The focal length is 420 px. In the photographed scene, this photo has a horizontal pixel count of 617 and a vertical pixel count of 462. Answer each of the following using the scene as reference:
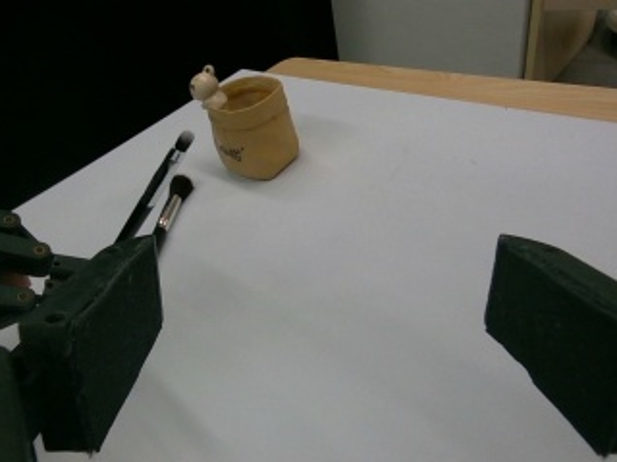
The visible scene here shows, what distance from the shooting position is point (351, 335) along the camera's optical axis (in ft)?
0.849

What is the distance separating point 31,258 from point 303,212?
0.209m

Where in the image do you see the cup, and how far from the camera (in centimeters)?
(253, 126), 36.7 centimeters

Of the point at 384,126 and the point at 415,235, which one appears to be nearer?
the point at 415,235

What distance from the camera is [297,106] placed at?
0.510m

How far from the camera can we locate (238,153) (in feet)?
1.273

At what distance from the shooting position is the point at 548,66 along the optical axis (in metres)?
1.476

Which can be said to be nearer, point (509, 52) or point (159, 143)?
point (159, 143)

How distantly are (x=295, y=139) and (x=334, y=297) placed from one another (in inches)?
7.35

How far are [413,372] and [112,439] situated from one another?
0.587ft

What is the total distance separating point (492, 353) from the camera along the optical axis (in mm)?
233

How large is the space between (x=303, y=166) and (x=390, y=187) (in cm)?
9.4

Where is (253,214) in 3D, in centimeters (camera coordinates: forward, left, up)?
(37.0, 4.9, 1.5)

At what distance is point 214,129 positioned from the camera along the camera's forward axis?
1.275 ft

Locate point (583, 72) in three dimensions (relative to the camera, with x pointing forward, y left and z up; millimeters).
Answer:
(1558, -990, 575)

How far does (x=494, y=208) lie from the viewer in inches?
12.31

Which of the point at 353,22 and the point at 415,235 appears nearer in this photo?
the point at 415,235

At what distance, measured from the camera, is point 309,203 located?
1.197 ft
